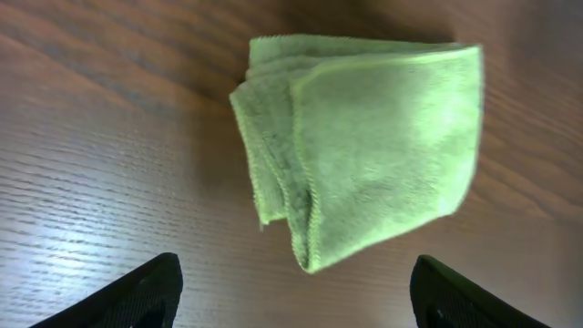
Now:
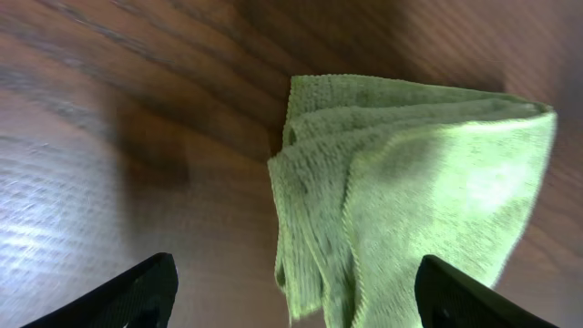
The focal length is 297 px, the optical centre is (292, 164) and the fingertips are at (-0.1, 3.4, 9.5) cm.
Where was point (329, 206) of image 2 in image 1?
[281, 130]
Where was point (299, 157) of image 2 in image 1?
[248, 88]
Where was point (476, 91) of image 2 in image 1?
[422, 44]
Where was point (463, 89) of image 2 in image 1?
[408, 43]
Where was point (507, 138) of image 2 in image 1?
[431, 69]
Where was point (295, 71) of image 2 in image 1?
[255, 36]
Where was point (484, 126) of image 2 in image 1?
[403, 58]
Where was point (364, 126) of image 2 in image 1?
[306, 67]
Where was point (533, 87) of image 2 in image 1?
[485, 39]
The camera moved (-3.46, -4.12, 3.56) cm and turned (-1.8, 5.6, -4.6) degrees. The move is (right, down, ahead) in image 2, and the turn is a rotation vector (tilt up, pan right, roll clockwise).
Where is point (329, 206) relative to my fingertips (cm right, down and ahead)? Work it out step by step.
Same point in image 1: (281, 130)
Lens distortion: small
With the camera's turn undone = (281, 130) rotated by (1.8, -5.6, 4.6) degrees = (255, 118)
Disparity in y = 118 − 206 = -88 px
Pixels from centre = 118 − 164 = -46 px
Depth = (focal length × move down − pixels from centre × move ahead) ÷ disparity = (297 × (-4.12) − (-46) × 3.56) ÷ (-88) = (-1223.64 − (-163.76)) ÷ (-88) = -1059.88 ÷ (-88) = 12.0 cm
Right of the camera = (x − centre x) × depth ÷ focal length = (329 − 292) × 12.0 ÷ 297 = 1.5 cm
Down from the camera = (y − centre y) × depth ÷ focal length = (206 − 164) × 12.0 ÷ 297 = 1.7 cm
From the fingertips = (right, down, depth) − fingertips = (1.5, 1.7, 12.0) − (-0.1, 3.4, 9.5) = (1.6, -1.7, 2.5) cm
Between the fingers? no
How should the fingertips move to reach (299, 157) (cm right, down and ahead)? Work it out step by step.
Same point in image 1: (248, 88)
Lens distortion: small
With the camera's turn undone = (248, 88) rotated by (1.8, -5.6, 4.6) degrees = (224, 72)
Disparity in y = 72 − 157 = -85 px
Pixels from centre = 72 − 164 = -92 px
Depth = (focal length × move down − pixels from centre × move ahead) ÷ disparity = (297 × (-4.12) − (-92) × 3.56) ÷ (-85) = (-1223.64 − (-327.52)) ÷ (-85) = -896.12 ÷ (-85) = 10.5 cm
Right of the camera = (x − centre x) × depth ÷ focal length = (299 − 292) × 10.5 ÷ 297 = 0.2 cm
Down from the camera = (y − centre y) × depth ÷ focal length = (157 − 164) × 10.5 ÷ 297 = -0.2 cm
From the fingertips = (right, down, depth) − fingertips = (0.2, -0.2, 10.5) − (-0.1, 3.4, 9.5) = (0.3, -3.6, 1.0) cm
Between the fingers? no
